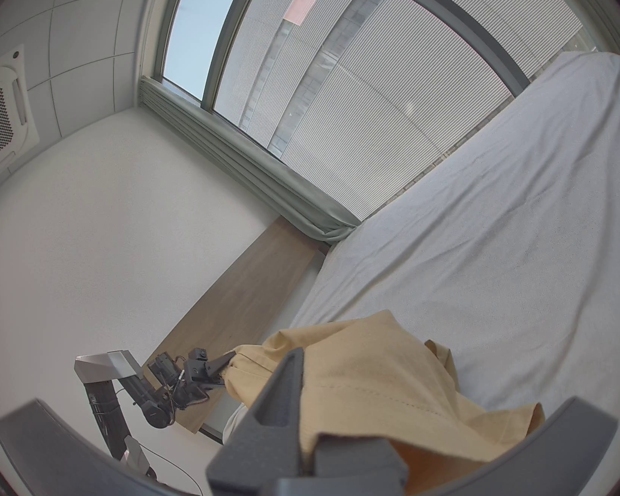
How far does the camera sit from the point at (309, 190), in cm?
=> 132.8cm
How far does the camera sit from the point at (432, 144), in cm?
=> 92.9cm
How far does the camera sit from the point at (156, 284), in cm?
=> 88.3cm
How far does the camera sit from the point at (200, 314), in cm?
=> 90.9cm
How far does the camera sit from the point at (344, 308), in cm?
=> 70.9cm
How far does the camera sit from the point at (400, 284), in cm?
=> 53.2cm
